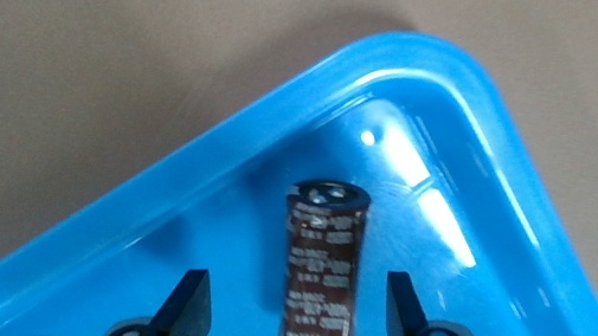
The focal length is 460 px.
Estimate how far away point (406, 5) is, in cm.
16.4
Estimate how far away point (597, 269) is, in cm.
20.1
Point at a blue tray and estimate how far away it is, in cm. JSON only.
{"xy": [399, 117], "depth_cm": 16.8}
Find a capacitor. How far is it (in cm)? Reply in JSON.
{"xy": [326, 210], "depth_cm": 14.7}
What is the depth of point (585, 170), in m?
0.190
